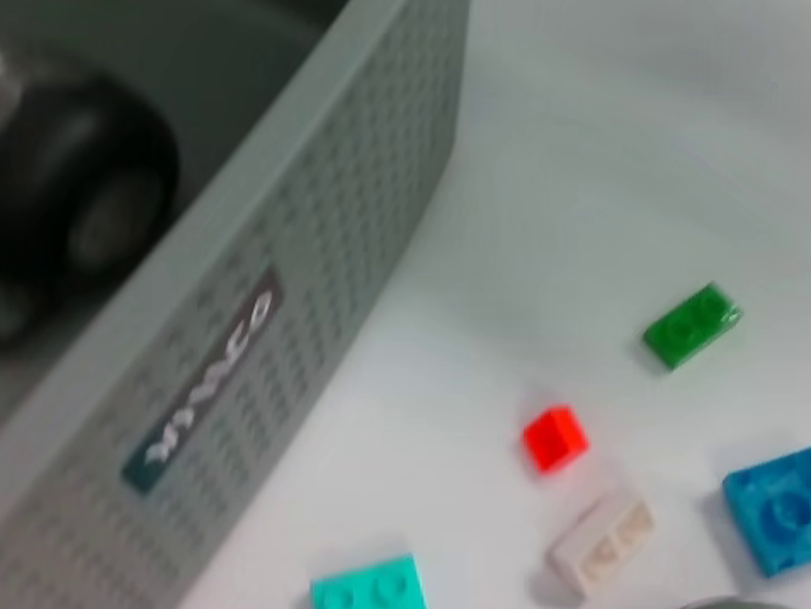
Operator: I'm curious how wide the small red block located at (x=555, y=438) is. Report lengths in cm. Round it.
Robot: Around 2 centimetres
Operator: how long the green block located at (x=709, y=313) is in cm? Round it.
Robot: Around 3 centimetres
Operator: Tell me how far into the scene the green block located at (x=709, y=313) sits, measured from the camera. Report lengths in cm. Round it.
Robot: Around 35 centimetres
